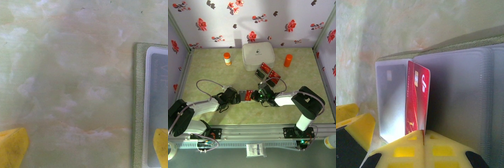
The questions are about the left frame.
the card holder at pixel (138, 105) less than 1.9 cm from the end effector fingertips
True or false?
False.
